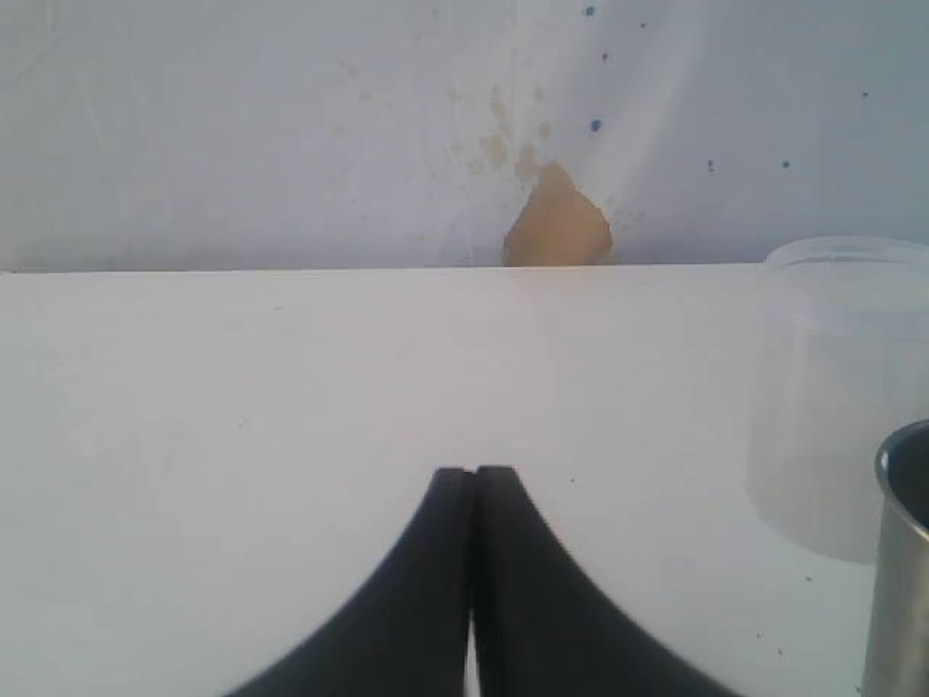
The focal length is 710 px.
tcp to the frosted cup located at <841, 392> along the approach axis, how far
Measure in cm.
roughly 19 centimetres
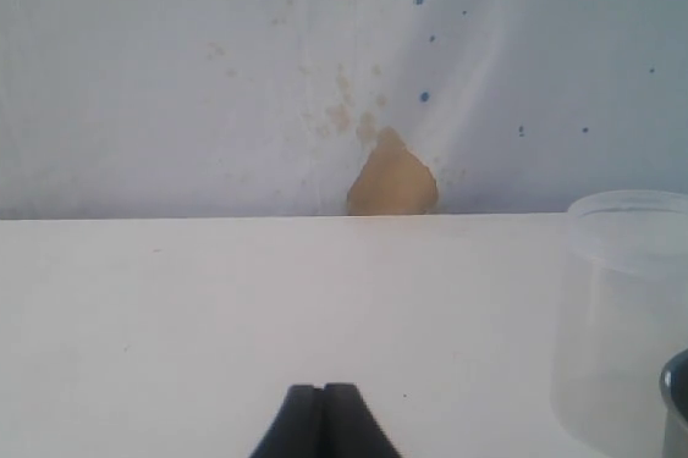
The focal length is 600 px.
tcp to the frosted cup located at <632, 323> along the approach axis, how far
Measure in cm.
roughly 19 centimetres
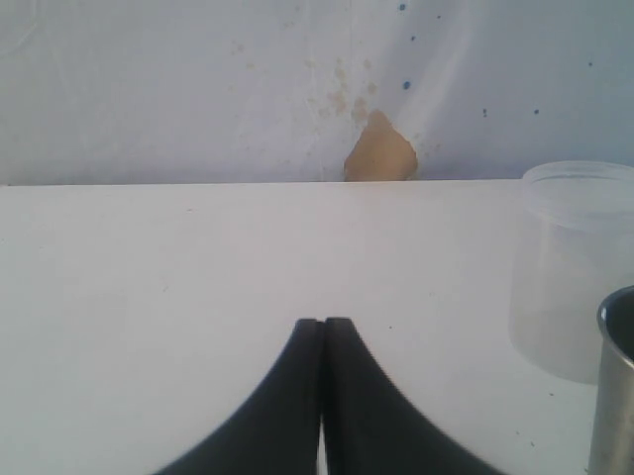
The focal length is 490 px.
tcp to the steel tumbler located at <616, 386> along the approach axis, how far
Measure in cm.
roughly 8 centimetres
